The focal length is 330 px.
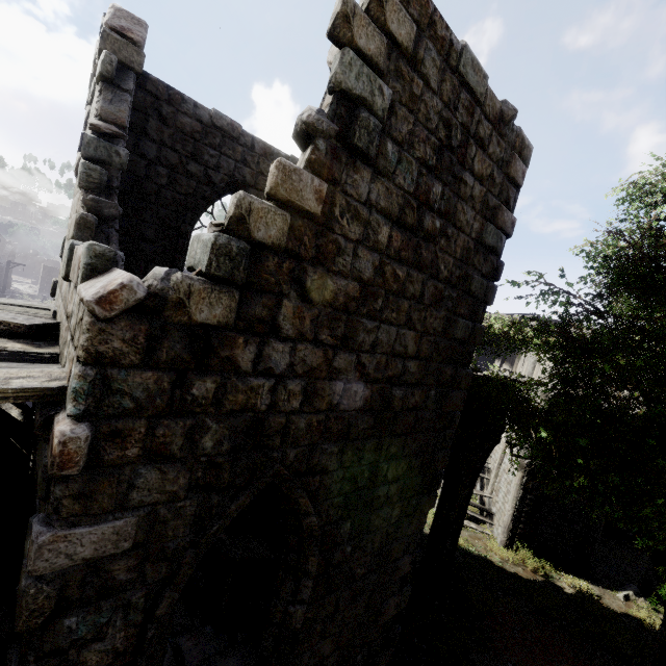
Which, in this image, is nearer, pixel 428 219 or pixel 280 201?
pixel 280 201

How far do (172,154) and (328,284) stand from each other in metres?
6.00

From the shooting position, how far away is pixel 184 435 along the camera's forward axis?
3.03 m

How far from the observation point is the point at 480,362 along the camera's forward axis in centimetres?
2205

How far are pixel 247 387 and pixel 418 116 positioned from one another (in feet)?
12.4

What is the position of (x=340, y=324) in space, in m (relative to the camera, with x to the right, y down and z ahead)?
(0.09, -0.11, 3.96)

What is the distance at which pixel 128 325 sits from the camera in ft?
8.37

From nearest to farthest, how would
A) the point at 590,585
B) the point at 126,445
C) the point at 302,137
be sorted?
the point at 126,445
the point at 302,137
the point at 590,585

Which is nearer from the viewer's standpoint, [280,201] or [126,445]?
[126,445]

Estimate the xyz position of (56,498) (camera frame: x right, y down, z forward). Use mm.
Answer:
(-2099, 1261, 2529)

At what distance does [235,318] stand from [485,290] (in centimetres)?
472

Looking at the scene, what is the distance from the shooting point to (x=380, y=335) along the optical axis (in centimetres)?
447

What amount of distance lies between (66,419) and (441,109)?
5.20m

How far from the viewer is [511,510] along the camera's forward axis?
13.0m

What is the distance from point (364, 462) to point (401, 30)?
5.28 m

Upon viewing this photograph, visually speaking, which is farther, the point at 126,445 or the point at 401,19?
the point at 401,19

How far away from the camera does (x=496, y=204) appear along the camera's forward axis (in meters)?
5.68

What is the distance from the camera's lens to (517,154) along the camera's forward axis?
575 centimetres

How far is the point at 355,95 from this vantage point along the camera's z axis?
3328 mm

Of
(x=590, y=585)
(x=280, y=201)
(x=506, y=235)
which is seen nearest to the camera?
(x=280, y=201)

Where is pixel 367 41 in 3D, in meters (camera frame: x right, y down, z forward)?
(0.35, -2.90, 3.30)

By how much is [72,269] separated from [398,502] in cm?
568

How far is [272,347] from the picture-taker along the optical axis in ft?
11.2
